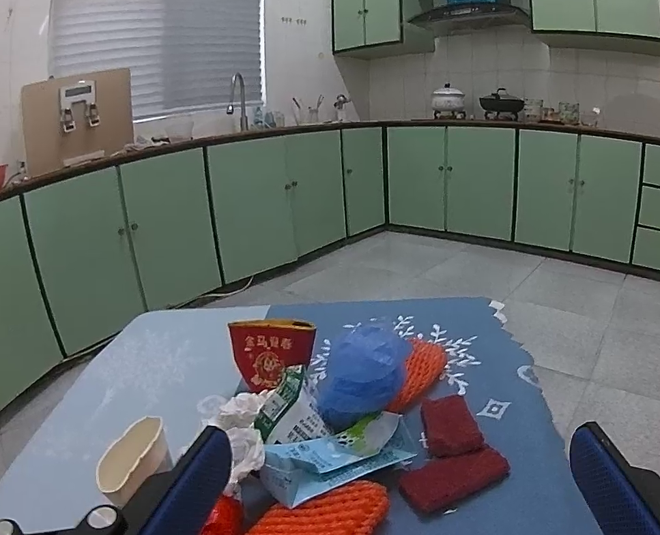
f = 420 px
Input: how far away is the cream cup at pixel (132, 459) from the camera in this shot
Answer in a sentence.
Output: The depth of the cream cup at pixel (132, 459) is 0.261 metres.
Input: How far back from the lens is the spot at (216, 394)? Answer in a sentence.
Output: The spot at (216, 394) sits 0.436 metres from the camera.
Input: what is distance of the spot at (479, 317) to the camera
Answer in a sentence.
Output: The z-distance from the camera to the spot at (479, 317) is 0.540 metres.
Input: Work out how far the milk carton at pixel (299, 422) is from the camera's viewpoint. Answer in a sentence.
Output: The milk carton at pixel (299, 422) has a depth from the camera of 0.315 metres.
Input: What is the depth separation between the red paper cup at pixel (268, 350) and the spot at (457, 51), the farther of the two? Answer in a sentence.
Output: The depth of the spot at (457, 51) exceeds that of the red paper cup at pixel (268, 350) by 2.278 metres.
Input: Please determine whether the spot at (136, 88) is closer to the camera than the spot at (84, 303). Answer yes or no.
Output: no
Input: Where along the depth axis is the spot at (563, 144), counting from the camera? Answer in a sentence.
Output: The depth of the spot at (563, 144) is 1.938 metres.
